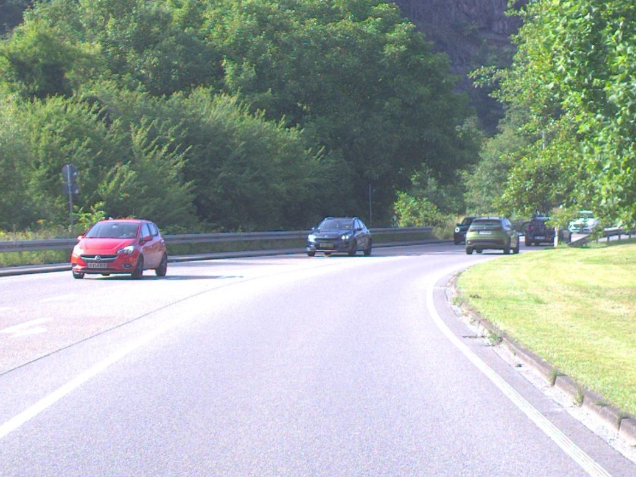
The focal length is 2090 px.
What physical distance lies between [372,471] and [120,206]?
61857mm

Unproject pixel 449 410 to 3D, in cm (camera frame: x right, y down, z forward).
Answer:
(105, 137, 1670)

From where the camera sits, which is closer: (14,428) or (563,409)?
(14,428)

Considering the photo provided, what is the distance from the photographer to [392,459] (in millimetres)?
13298

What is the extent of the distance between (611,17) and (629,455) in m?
15.5

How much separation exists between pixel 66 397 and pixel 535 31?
22051mm

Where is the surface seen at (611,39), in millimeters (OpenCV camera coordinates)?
(3947, -2667, 28023)

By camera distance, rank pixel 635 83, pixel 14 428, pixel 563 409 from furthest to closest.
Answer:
pixel 635 83 > pixel 563 409 > pixel 14 428

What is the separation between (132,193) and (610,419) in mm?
60460

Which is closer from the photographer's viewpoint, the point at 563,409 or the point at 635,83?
the point at 563,409

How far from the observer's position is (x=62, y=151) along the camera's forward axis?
245ft

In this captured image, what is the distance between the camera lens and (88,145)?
7552 cm

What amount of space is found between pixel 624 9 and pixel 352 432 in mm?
14431

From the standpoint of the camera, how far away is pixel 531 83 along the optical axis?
3643 cm

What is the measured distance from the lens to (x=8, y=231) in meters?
67.5

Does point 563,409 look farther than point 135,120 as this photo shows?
No

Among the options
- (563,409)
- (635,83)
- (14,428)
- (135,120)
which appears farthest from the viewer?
(135,120)

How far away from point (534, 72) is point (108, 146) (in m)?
40.1

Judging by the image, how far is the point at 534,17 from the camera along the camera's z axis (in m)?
38.3

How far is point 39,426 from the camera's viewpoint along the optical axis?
15295 mm

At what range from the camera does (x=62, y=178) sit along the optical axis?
74.4m

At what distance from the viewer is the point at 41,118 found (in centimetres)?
7685

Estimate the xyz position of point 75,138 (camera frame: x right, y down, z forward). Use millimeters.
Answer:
(-8838, -3624, 75983)
